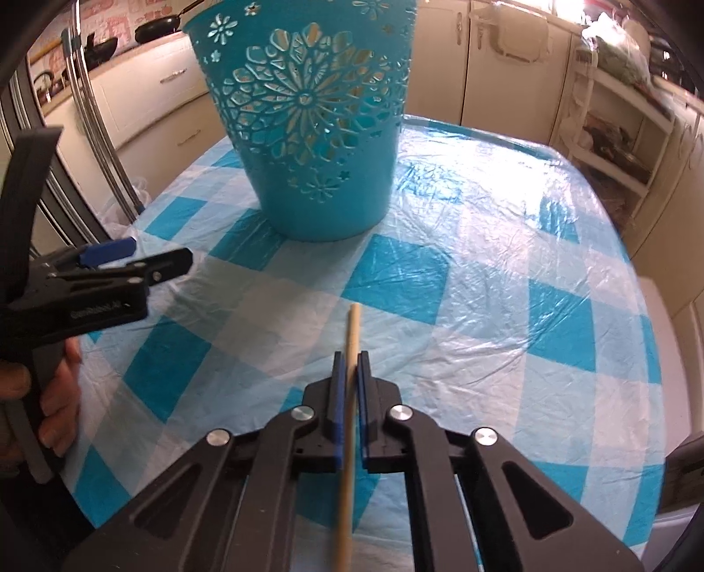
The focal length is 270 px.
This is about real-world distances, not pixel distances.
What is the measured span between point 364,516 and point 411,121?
38.0 cm

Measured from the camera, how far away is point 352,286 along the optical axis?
0.519ft

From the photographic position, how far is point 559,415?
0.328 feet

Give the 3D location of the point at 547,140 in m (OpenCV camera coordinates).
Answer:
(0.753, -0.594, 0.708)

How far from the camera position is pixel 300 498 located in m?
0.093

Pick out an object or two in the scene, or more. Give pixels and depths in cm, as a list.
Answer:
- thin wooden stick (352,335): 13.6 cm

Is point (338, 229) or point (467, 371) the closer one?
point (467, 371)

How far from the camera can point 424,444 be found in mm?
65

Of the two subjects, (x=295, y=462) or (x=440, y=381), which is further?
(x=440, y=381)

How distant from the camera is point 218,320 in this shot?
0.149m

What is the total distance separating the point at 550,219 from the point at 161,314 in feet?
1.040

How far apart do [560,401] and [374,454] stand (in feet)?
0.367

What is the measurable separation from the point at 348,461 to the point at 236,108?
0.564 ft

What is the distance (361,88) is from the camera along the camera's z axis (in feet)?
0.318

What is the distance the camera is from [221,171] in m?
0.255

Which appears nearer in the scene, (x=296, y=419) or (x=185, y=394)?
(x=296, y=419)

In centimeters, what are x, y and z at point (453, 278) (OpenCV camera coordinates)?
(6.1, -1.0, 15.6)

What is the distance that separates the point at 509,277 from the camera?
0.153 m
